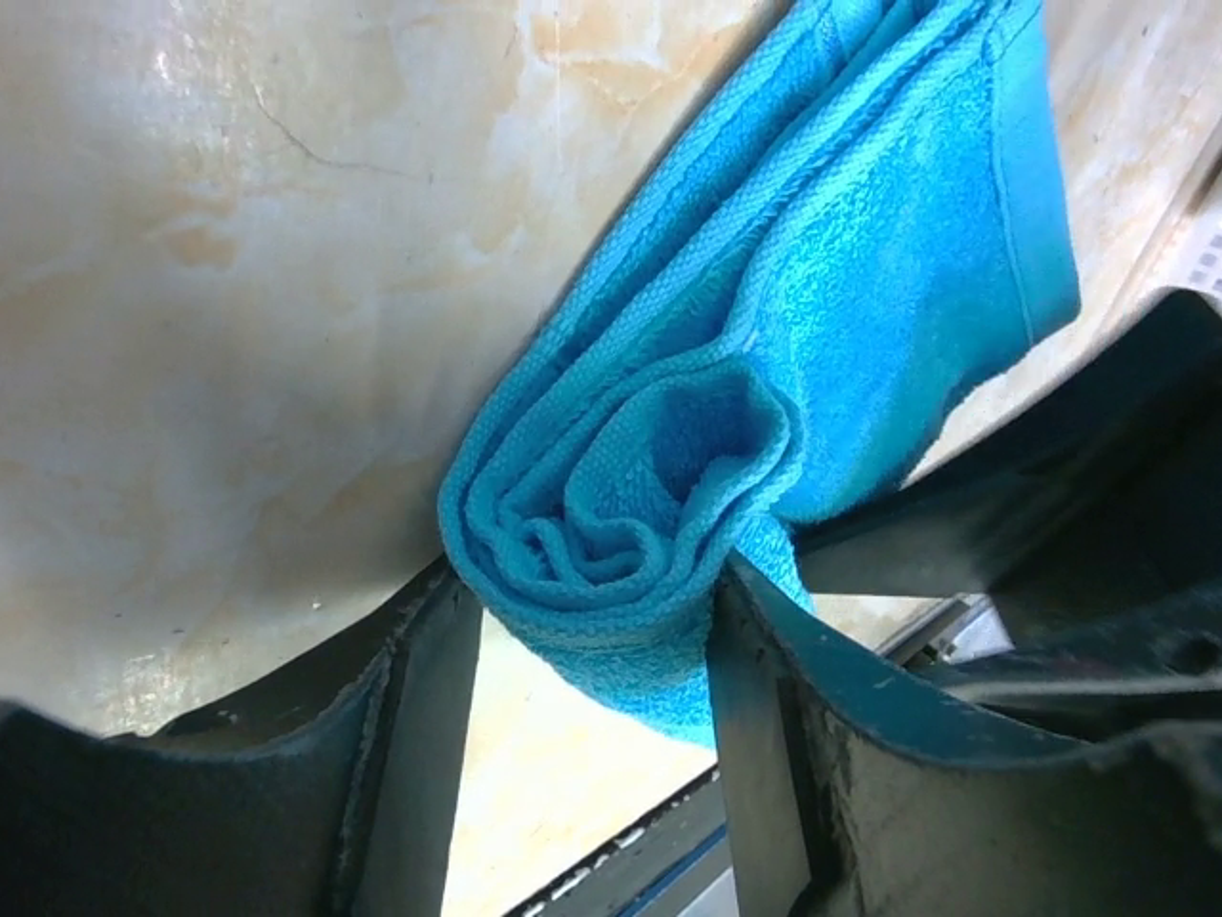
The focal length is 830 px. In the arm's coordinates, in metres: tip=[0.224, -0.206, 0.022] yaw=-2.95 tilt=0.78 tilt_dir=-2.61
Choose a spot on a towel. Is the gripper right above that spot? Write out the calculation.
Towel: pixel (827, 272)
Going straight down, the gripper lands at: (586, 565)
Error right in the image ≈ 0.065 m
Error up in the image ≈ 0.037 m
Image right, in the arm's axes = (cos(yaw), sin(yaw)) = (cos(-2.95), sin(-2.95)) = (-0.982, -0.190)
Image up, in the arm's axes = (-sin(yaw), cos(yaw)) = (0.190, -0.982)
Move = error right · image right + error up · image up = 0.065 · (-0.982, -0.190) + 0.037 · (0.190, -0.982) = (-0.057, -0.049) m
Target = tip + move = (0.224, -0.206) + (-0.057, -0.049) = (0.167, -0.255) m
Length of the move = √((-0.057)² + (-0.049)²) = 0.075 m
Lined up (within 0.02 m)? 0.075 ≥ 0.02, so no
